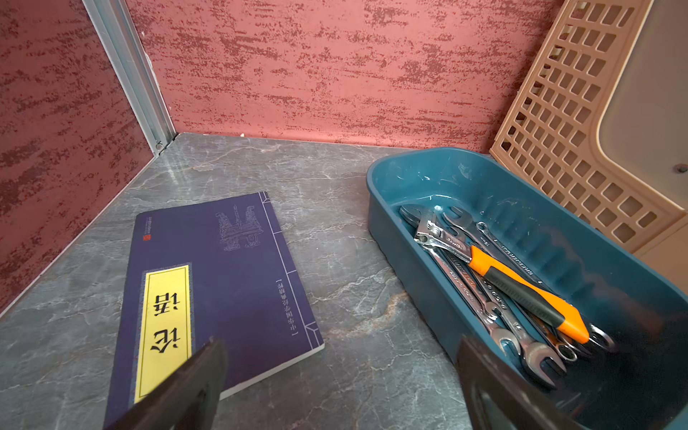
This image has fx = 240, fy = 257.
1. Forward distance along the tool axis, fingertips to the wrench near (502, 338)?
Roughly 71 millimetres.
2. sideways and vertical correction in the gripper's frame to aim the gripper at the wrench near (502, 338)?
The gripper should go 133 millimetres right and 88 millimetres down.
